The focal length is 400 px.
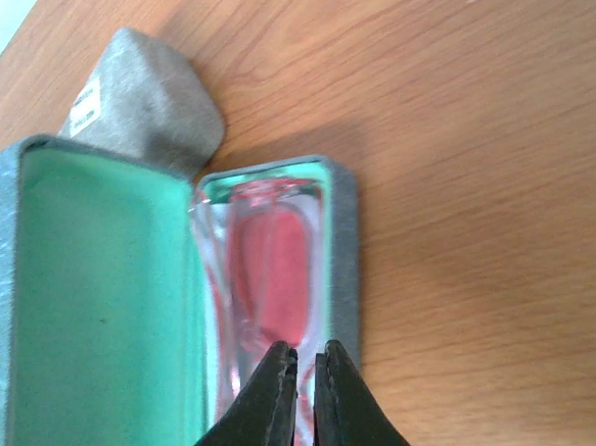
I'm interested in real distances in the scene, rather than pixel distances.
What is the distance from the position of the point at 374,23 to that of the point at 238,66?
6.7cm

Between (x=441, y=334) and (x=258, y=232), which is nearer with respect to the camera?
(x=441, y=334)

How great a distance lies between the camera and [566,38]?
4.04 inches

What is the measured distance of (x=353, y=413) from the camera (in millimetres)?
62

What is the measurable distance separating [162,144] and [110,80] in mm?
45

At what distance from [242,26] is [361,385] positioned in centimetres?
16.3

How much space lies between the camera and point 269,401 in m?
0.066

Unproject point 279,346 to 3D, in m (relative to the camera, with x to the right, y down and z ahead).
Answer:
(-0.004, 0.028, 0.090)

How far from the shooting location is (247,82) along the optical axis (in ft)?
0.569

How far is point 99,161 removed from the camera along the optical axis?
0.127m

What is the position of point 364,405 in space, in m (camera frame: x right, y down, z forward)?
(0.011, 0.030, 0.065)

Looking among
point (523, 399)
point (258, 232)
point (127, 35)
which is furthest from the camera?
point (127, 35)

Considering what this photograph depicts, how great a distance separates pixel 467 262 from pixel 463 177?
25 mm

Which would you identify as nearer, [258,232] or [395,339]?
[395,339]

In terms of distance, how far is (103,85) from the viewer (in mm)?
176

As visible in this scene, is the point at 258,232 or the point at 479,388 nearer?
the point at 479,388

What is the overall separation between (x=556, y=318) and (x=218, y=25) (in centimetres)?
18.1

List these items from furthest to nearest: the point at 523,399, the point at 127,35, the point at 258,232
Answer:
the point at 127,35 > the point at 258,232 > the point at 523,399

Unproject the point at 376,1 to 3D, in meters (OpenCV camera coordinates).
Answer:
(0.028, -0.077, 0.138)

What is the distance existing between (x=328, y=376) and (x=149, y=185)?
10.1 centimetres

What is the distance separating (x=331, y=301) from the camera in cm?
12.0

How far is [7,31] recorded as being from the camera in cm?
39.4

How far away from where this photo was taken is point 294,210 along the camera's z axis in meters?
0.143
